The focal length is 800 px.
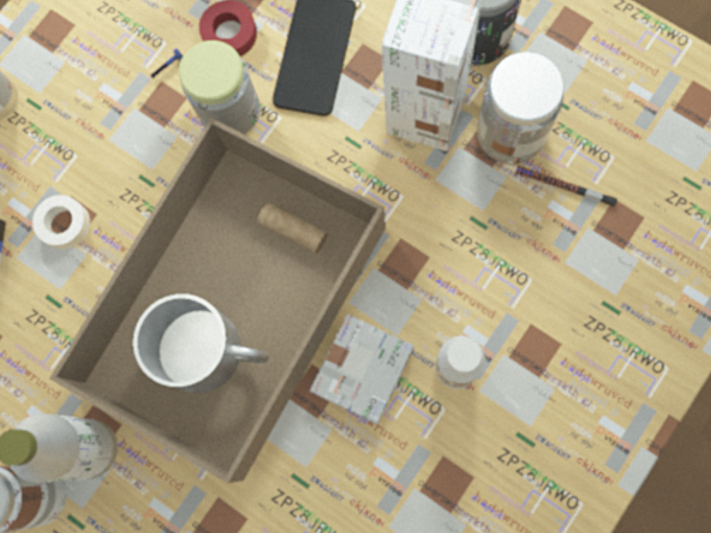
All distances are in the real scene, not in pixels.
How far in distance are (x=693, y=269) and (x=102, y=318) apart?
23.79 inches

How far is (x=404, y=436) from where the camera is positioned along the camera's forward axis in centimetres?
80.7

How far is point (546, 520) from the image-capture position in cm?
78.0

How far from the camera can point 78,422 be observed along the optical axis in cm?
75.2

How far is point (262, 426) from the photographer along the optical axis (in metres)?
0.752

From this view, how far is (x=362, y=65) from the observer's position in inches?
35.55

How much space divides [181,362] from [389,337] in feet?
0.712

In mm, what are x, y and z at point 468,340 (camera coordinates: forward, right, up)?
(718, 102, -66)

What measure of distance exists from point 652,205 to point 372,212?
0.299 meters

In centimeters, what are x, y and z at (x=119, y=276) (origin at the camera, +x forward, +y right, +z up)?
(78.8, -23.1, -1.0)

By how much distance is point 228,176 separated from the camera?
0.879 m

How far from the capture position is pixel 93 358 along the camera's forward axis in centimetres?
82.6

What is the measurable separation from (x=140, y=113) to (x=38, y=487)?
41.1 centimetres

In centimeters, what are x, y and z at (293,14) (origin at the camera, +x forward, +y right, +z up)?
(91.4, -7.0, 28.2)

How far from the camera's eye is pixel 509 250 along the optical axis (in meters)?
0.845

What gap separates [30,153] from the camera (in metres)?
0.901
